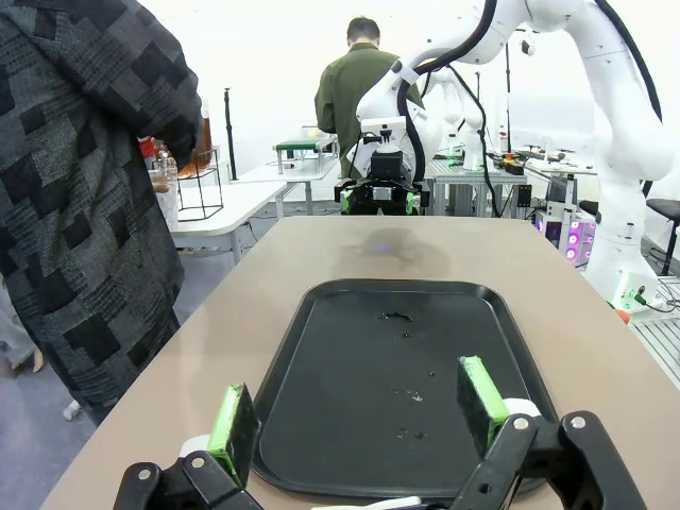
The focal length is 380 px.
**Question:** Range to the point at <621, 436>, in cm?
**Answer:** 26.6

**Question:** Using depth, how far is the point at <198, 407> from the point at <621, 436>, in cm?
**Answer:** 39.7

**Question:** Give the 3D distance separating the point at <545, 482> and the point at <546, 346>. Measure in cm.
**Answer:** 19.7

**Question:** Checking: how far is the point at <198, 407> from my camera right now, in cm?
**Answer:** 33.0

**Question:** Compared with the point at <546, 346>, is the point at <545, 482> closer to the camera?
**Answer:** yes

**Question:** What depth does the camera see the point at <403, 231> at, in cm?
**Answer:** 77.4

**Question:** quick q: the point at <619, 202> farther from cam than the point at <398, 27>?
**Answer:** no

**Question:** need distance the point at <403, 231> to the point at <619, 202>
Measure in cm.
**Answer:** 46.0

